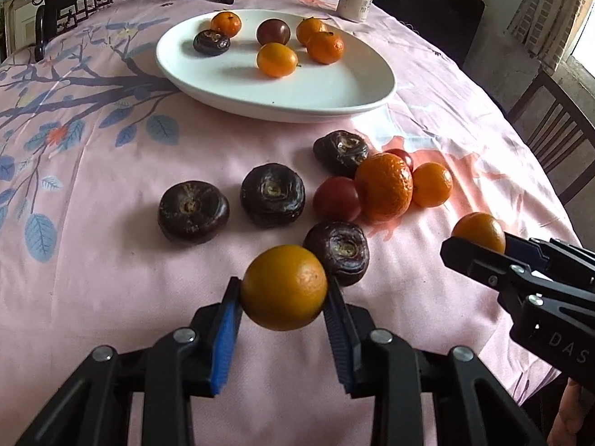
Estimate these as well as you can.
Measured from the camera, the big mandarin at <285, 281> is 10 centimeters away.
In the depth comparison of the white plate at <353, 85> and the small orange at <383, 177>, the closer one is the small orange.
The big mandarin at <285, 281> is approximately 3 centimeters in width.
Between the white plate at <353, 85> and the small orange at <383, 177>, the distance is 17 centimeters.
